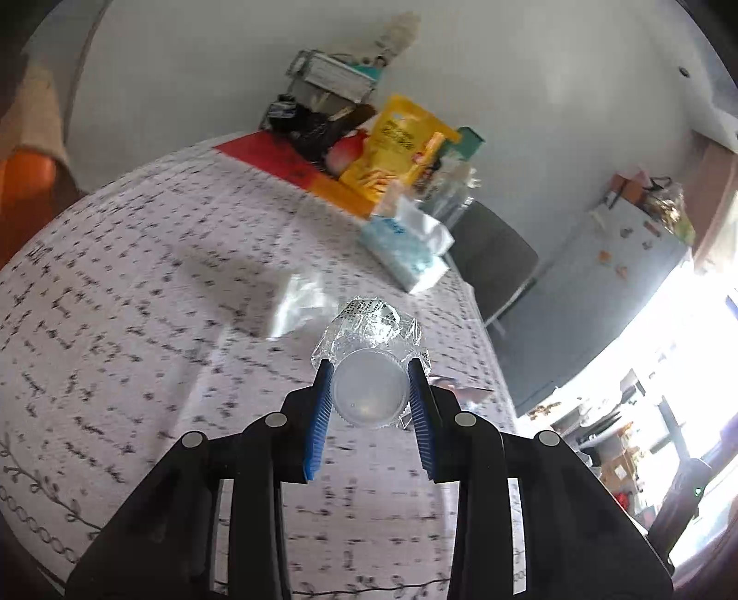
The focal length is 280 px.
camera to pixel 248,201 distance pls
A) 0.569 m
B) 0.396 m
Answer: B
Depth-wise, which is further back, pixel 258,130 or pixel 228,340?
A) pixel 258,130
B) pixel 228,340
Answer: A
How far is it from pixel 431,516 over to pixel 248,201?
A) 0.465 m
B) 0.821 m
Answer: A
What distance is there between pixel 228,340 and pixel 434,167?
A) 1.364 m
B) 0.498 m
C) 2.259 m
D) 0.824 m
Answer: D
